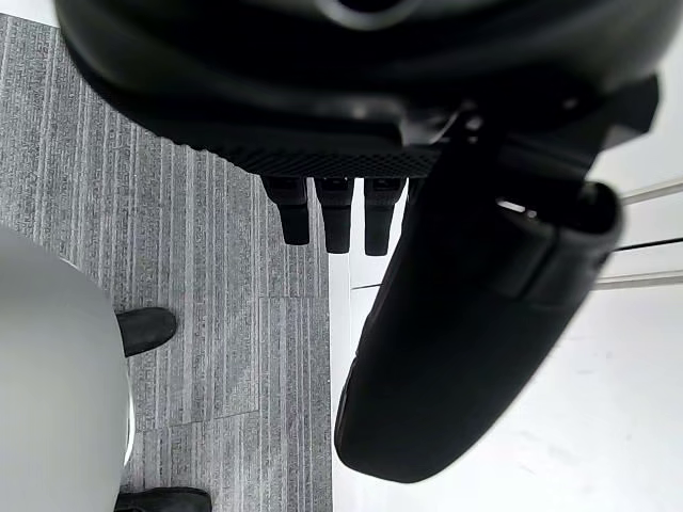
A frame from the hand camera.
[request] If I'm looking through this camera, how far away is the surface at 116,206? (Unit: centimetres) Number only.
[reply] 51.4
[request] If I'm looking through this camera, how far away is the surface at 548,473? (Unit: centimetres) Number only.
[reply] 29.6
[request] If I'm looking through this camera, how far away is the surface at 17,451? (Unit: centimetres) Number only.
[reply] 10.9
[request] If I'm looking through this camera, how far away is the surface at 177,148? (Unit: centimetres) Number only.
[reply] 56.6
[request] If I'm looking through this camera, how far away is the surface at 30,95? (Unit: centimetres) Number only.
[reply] 46.7
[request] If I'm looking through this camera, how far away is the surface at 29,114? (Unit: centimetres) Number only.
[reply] 46.6
